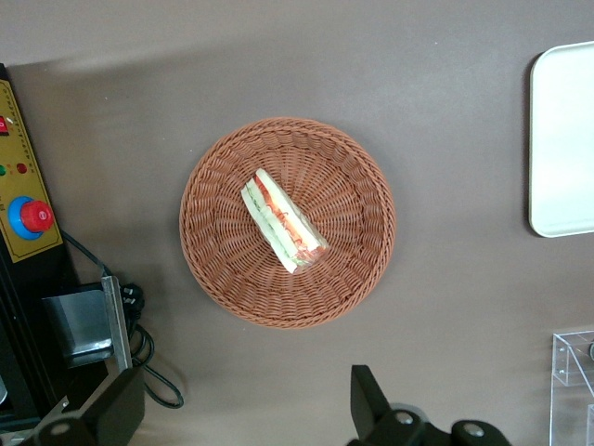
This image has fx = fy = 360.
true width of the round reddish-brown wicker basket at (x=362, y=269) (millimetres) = 292
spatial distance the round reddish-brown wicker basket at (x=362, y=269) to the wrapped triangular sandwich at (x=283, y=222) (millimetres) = 140
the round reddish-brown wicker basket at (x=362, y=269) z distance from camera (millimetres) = 516
